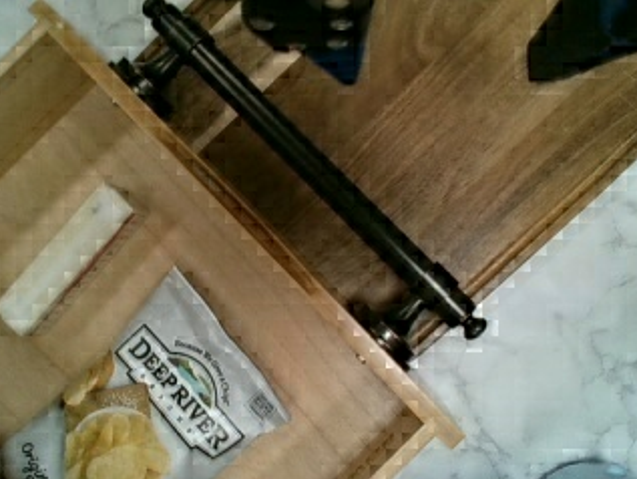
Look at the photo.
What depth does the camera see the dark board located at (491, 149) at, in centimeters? Estimated at 44.5 cm.
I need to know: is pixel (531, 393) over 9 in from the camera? yes
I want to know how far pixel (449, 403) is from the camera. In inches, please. The camera is 17.8 in from pixel (449, 403).
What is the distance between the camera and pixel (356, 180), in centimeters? Around 45.4 cm.
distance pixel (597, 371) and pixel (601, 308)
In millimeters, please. I get 44 mm.
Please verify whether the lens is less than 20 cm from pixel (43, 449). no
